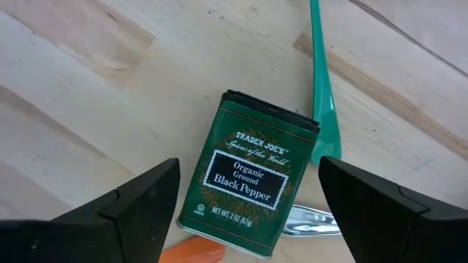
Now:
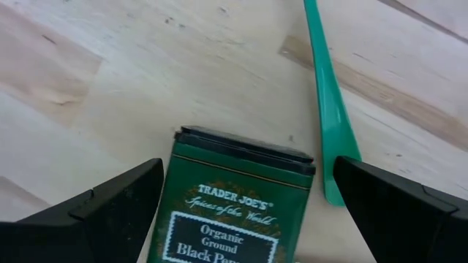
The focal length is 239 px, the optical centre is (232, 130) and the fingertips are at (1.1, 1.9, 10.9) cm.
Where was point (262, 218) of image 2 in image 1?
[279, 160]
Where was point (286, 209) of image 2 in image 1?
[297, 154]
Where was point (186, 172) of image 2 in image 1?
[229, 121]
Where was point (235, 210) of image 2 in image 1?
[260, 153]
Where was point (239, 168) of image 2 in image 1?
[268, 122]
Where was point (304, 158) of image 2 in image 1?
[313, 121]
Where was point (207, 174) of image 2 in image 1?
[244, 124]
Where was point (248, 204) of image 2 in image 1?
[270, 149]
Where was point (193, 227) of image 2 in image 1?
[228, 163]
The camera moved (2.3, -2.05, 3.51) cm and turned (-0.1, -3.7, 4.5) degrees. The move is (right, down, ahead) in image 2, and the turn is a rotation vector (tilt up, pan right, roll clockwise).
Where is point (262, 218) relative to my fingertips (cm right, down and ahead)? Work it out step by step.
Match in image 1: (279, 160)
Lens distortion: small
With the camera's turn undone = (279, 160) rotated by (0.1, 3.7, -4.5) degrees = (297, 156)
Parallax in y = 156 - 218 = -62 px
Pixels from centre = 156 - 130 = 26 px
Depth = (focal length * move down - pixels from centre * move ahead) / parallax = (239 * (-2.05) - 26 * 3.51) / (-62) = (-489.95 - 91.26) / (-62) = -581.21 / (-62) = 9.4 cm
Right of the camera = (x - centre x) * depth / focal length = (262 - 232) * 9.4 / 239 = 1.2 cm
Down from the camera = (y - centre y) * depth / focal length = (218 - 130) * 9.4 / 239 = 3.5 cm
From the fingertips = (right, down, depth) - fingertips = (1.2, 3.5, 9.4) - (1.1, 1.9, 10.9) = (0.1, 1.6, -1.5) cm
If I closed now, would that point be between the fingertips? yes
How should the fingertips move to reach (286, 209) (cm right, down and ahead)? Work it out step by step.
Match in image 1: (297, 154)
Lens distortion: small
With the camera's turn undone = (297, 154) rotated by (0.1, 3.7, -4.5) degrees = (316, 148)
Parallax in y = 148 - 209 = -61 px
Pixels from centre = 148 - 130 = 18 px
Depth = (focal length * move down - pixels from centre * move ahead) / parallax = (239 * (-2.05) - 18 * 3.51) / (-61) = (-489.95 - 63.18) / (-61) = -553.13 / (-61) = 9.1 cm
Right of the camera = (x - centre x) * depth / focal length = (286 - 232) * 9.1 / 239 = 2.1 cm
Down from the camera = (y - centre y) * depth / focal length = (209 - 130) * 9.1 / 239 = 3.0 cm
From the fingertips = (right, down, depth) - fingertips = (2.1, 3.0, 9.1) - (1.1, 1.9, 10.9) = (1.0, 1.1, -1.8) cm
If I closed now, would that point be between the fingertips? yes
